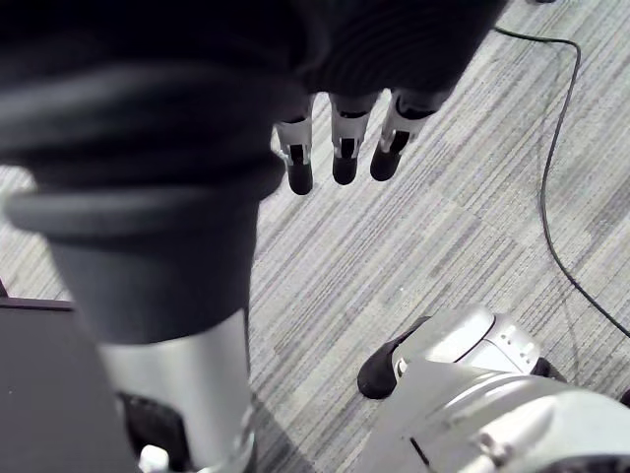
Depth-wise, the spot at (401,117) or the spot at (445,281): which comes first? Tell me briefly.
Answer:
The spot at (401,117) sits closer.
How far off is the spot at (287,236) from whoever took this picture? Roughly is fine. Tell me briefly.
Answer:
Around 71cm.
How far does the camera sit from the spot at (310,446)? Roughly is fine. Tell me briefly.
Answer:
59cm from the camera.
What's the distance to the spot at (559,204) from the camera position? Roughly is fine. Tell me briefly.
Answer:
It's roughly 56cm from the lens.
